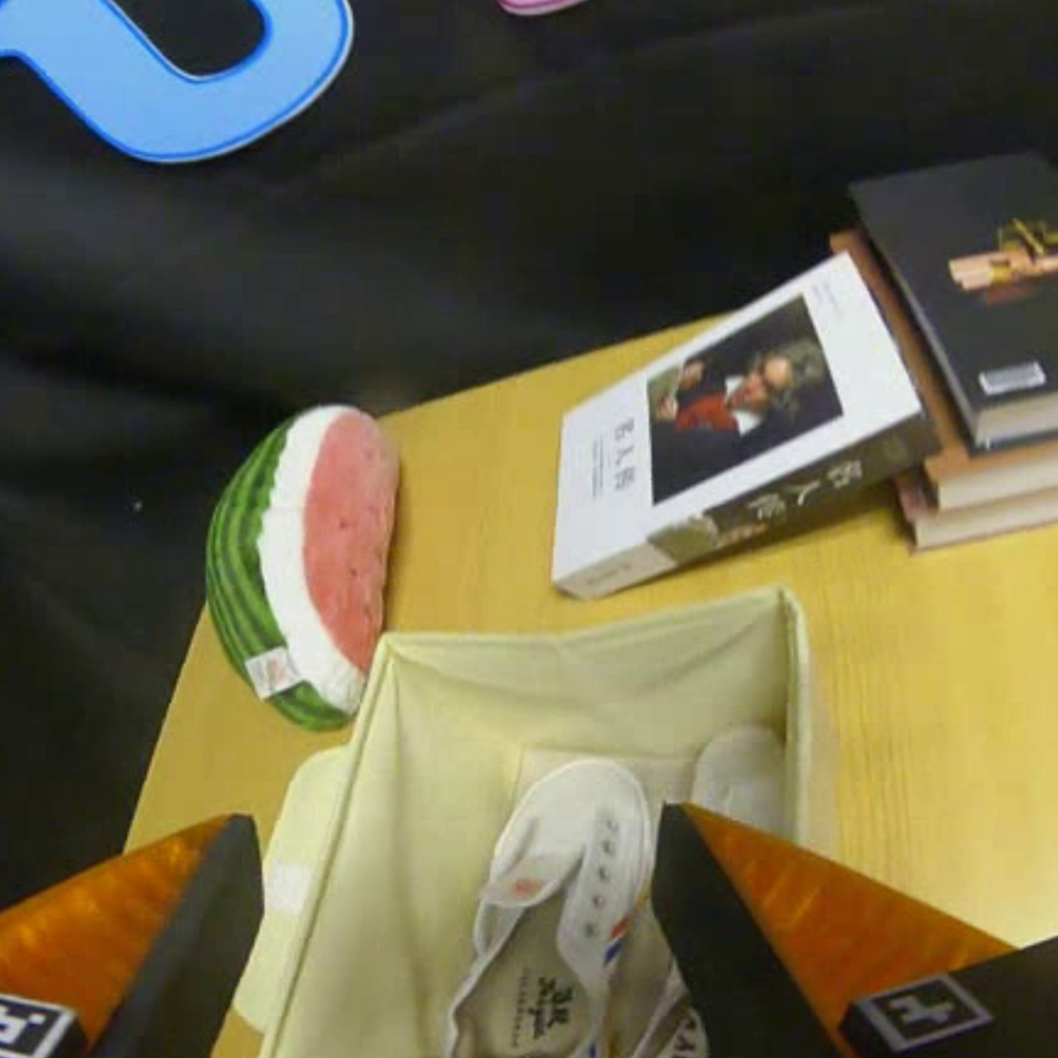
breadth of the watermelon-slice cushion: 5.5 in
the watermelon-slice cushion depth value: 22.9 in
